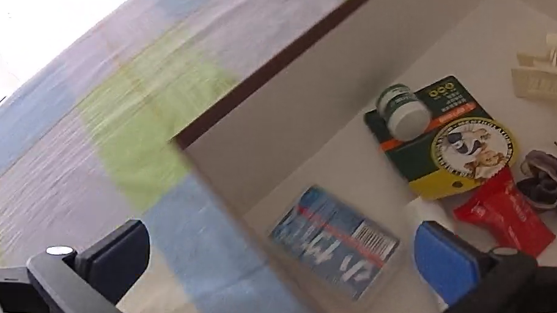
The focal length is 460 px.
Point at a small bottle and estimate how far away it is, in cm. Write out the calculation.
Location: (405, 114)
Edge pixels: (387, 87), (419, 135)
Size in pixels = √((419 − 387)² + (135 − 87)²) = 58 px
Physical size ≈ 4.4 cm
Depth = focal length × physical size / size in pixels = 460 × 4.4 / 58 = 34.9 cm
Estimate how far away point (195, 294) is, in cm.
32.1
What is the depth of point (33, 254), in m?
0.372
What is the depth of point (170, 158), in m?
0.399
